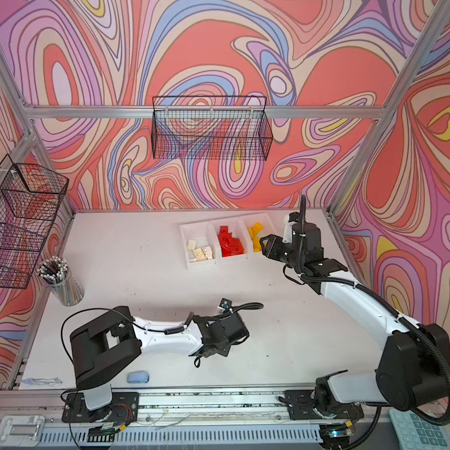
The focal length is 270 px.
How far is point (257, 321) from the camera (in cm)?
93.8
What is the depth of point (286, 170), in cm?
114.2
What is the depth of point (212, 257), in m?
1.05
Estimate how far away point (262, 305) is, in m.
0.70
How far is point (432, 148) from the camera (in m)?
0.77
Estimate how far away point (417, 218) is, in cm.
81.1
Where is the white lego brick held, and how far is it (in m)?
(200, 255), 1.064 m
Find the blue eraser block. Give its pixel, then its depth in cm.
(132, 377), 78.3 cm
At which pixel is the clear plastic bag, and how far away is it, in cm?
(53, 381), 78.3 cm
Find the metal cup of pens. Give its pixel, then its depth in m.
(54, 272), 0.852 m
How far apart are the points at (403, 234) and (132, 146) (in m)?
0.98
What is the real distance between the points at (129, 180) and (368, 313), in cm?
96.8
